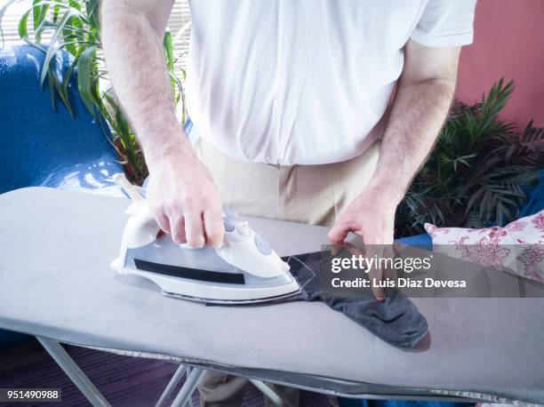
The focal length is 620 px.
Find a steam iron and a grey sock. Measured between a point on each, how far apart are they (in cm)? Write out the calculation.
Steam iron: at (205, 263), depth ≈ 91.7 cm
Grey sock: at (363, 307), depth ≈ 87.6 cm
Difference in the image plane ≈ 23.4 cm
Depth difference = 91.7 − 87.6 = 4.1 cm
Distance = √(difference in the image plane² + depth difference²) = √(23.4² + 4.1²) = 23.8 cm
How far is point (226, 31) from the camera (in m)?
0.972
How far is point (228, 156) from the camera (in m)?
1.131
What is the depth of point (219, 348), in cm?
82.9
